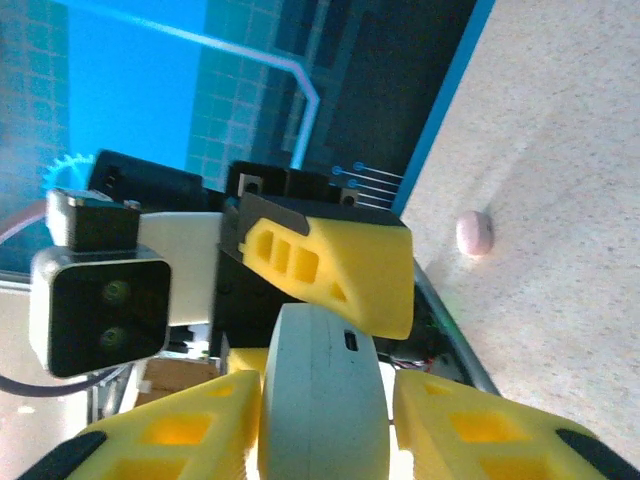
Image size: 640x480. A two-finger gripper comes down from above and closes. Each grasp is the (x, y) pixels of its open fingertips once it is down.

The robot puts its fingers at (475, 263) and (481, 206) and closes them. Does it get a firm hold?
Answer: Yes

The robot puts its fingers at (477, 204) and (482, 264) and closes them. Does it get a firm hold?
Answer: Yes

